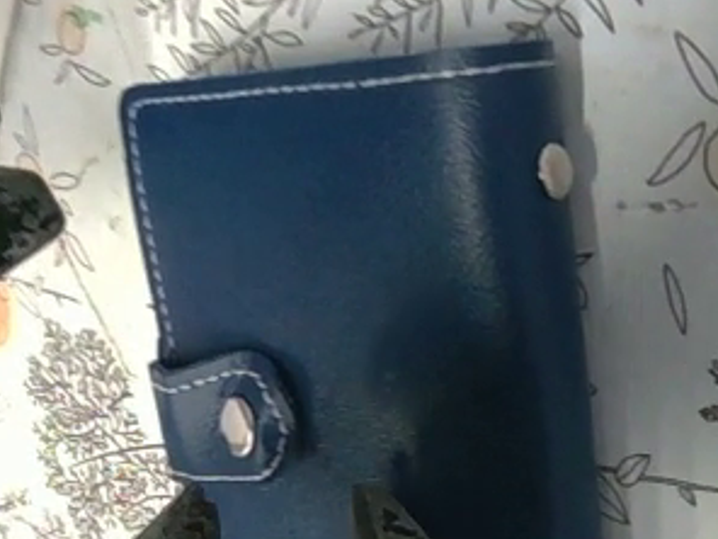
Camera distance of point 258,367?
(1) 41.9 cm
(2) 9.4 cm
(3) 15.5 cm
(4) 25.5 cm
3
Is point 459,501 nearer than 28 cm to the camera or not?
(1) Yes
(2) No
1
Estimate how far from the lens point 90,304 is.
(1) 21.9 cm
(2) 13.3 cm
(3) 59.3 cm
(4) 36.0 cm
1
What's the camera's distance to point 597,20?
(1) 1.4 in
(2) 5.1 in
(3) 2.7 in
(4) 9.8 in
2
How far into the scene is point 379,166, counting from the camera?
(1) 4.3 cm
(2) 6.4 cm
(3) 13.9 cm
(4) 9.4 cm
3
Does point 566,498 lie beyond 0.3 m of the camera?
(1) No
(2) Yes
1
